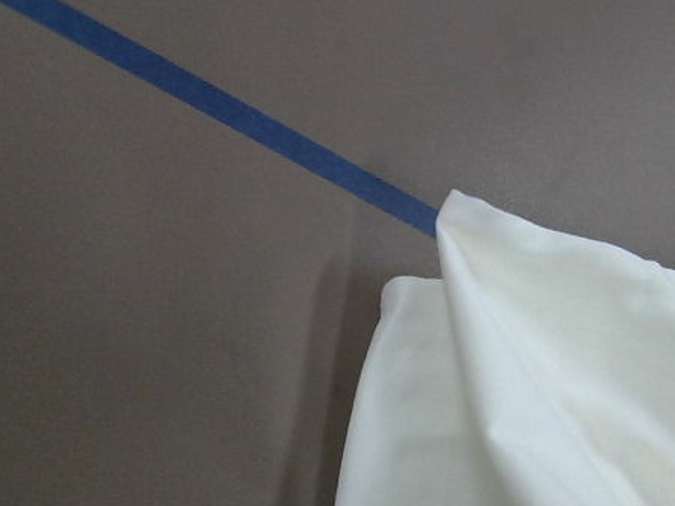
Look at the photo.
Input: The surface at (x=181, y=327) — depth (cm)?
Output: I'd say 20 cm.
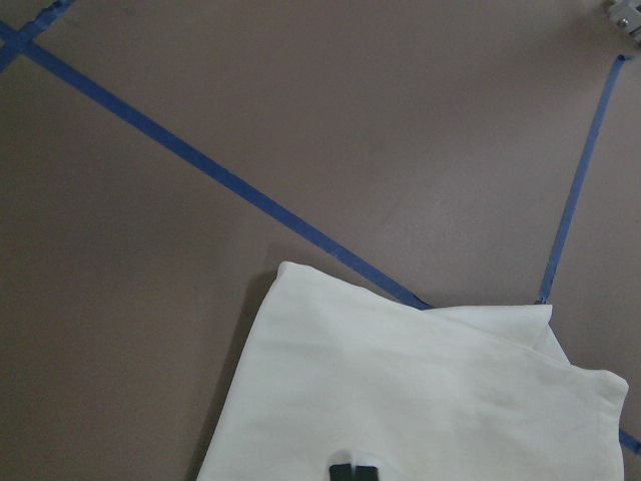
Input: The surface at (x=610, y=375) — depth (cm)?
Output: I'd say 35 cm.
